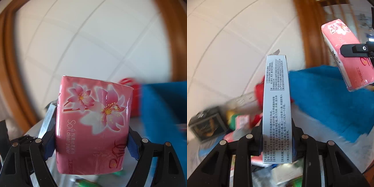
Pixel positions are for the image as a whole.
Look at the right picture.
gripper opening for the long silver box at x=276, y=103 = 3.2 centimetres
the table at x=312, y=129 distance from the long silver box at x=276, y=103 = 46.6 centimetres
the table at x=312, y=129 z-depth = 47.2 centimetres
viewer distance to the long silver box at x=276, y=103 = 10.3 centimetres
